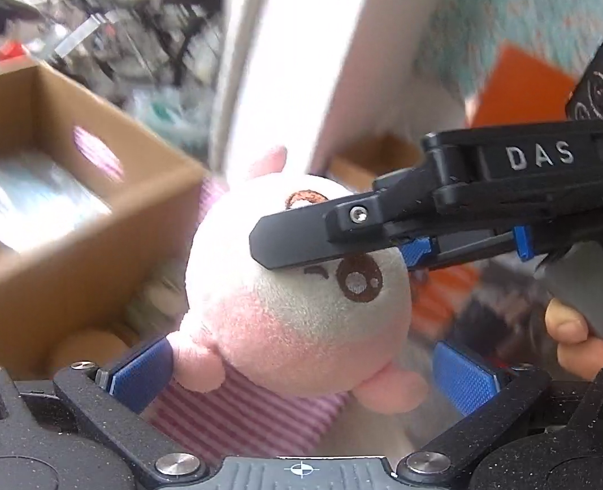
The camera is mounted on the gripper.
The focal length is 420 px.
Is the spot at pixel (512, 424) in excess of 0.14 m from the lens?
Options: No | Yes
No

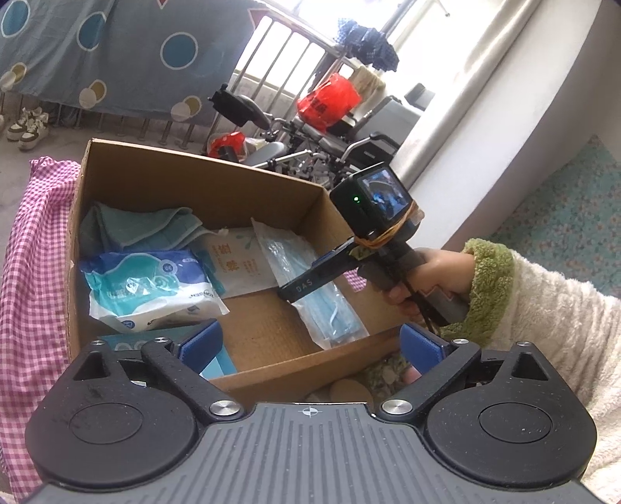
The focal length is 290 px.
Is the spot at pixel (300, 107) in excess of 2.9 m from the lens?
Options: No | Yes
No

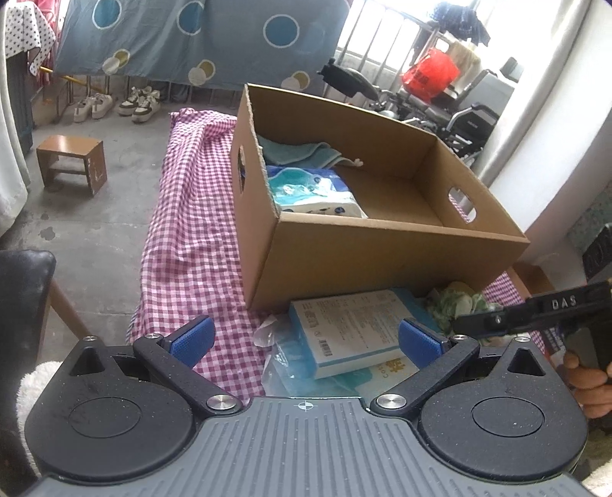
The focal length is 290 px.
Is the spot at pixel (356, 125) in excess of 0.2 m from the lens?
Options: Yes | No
Yes

